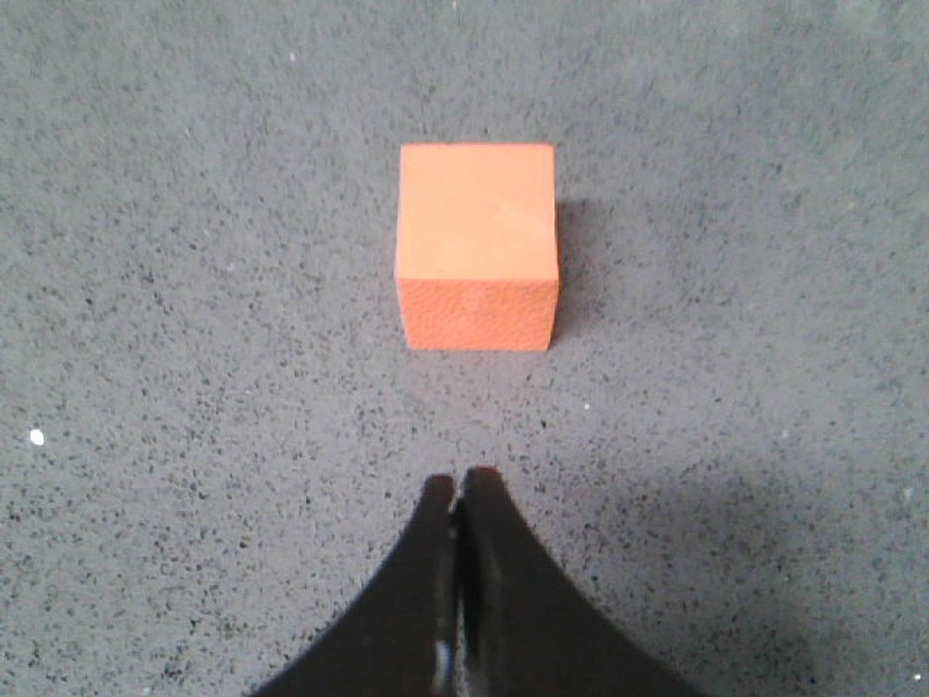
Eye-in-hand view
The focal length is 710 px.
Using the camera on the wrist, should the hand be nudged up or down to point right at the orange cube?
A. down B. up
B
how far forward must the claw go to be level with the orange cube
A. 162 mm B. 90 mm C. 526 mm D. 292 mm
A
